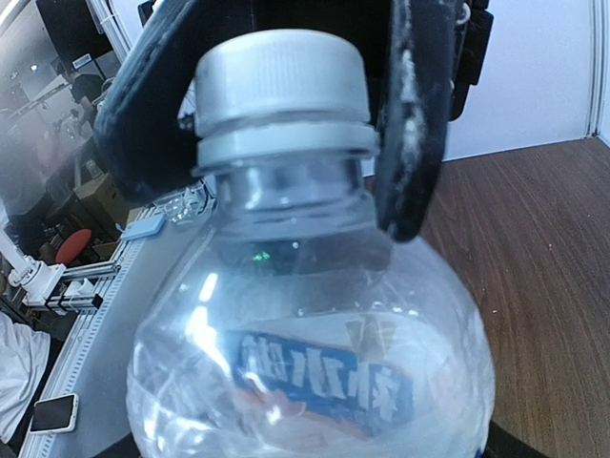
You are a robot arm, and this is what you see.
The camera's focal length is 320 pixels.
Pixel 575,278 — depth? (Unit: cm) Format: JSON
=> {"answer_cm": 34.2}
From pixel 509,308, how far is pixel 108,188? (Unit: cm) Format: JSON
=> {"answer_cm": 298.8}
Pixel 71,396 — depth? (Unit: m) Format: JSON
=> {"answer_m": 0.448}
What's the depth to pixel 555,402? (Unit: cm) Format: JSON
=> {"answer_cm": 25.0}
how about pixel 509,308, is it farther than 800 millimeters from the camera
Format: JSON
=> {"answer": false}
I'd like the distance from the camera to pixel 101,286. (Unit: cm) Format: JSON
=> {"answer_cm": 70.4}
